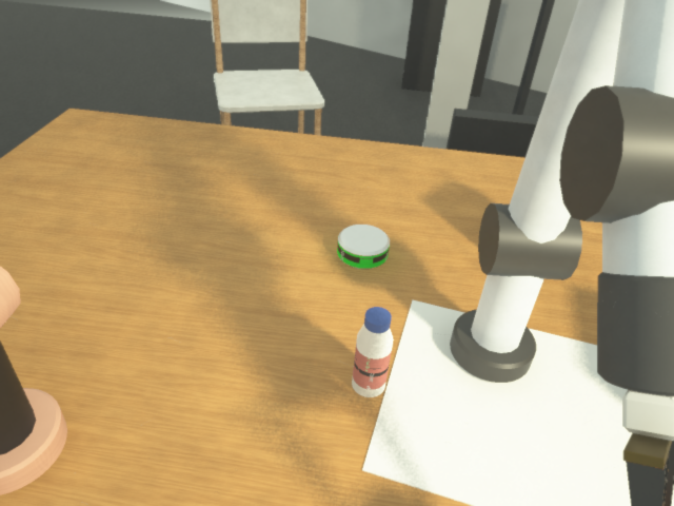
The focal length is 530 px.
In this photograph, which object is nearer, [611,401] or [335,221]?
[611,401]

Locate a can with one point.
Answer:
(362, 247)

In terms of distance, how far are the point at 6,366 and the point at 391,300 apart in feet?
1.621

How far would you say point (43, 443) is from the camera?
54.5cm

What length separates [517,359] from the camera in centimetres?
67.0

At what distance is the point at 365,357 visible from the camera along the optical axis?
61.7cm

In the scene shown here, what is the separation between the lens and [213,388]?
65.4cm

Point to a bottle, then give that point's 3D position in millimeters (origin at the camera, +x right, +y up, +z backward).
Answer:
(373, 353), at (42, -115, -609)

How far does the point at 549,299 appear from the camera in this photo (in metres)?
0.822

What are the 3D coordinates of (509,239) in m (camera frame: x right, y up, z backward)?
(0.185, 0.014, -0.570)

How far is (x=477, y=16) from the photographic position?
2.384 m

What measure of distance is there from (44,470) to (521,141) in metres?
1.764

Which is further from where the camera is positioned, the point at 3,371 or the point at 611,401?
the point at 611,401

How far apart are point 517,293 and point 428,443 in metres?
0.201

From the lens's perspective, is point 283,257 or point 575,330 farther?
point 283,257

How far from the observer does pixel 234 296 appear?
788 millimetres

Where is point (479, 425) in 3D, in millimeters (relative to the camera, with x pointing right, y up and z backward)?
(169, -204, -632)

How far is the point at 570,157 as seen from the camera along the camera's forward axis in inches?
13.99

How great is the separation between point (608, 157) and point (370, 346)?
0.361m
